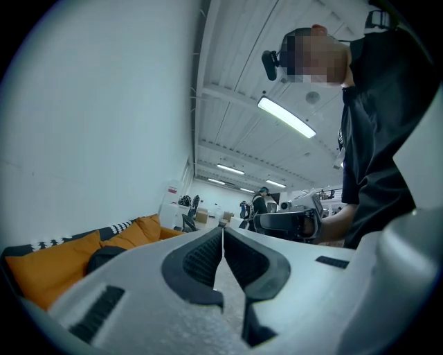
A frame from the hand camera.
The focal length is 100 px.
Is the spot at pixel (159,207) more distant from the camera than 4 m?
Nope
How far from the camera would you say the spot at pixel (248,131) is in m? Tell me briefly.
2.3 m, roughly.
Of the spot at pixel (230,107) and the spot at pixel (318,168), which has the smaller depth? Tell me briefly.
Should be the spot at pixel (230,107).
